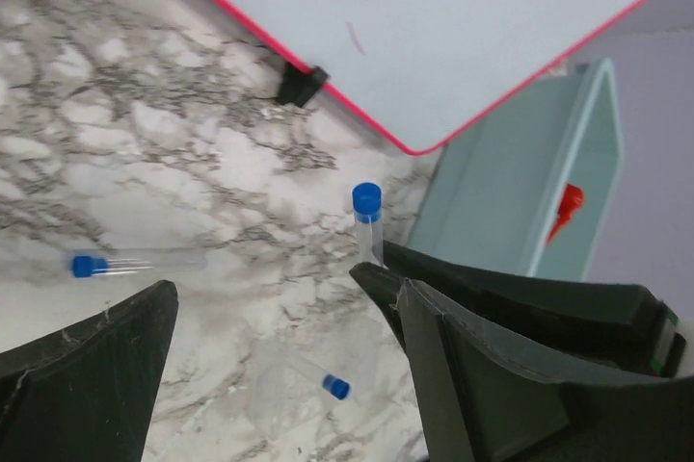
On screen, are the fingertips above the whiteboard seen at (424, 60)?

No.

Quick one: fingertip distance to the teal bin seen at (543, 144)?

About 365 mm.

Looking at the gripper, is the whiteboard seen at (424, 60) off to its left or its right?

Right.

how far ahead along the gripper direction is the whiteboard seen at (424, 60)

About 217 mm.

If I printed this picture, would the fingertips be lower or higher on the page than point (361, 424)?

Higher.

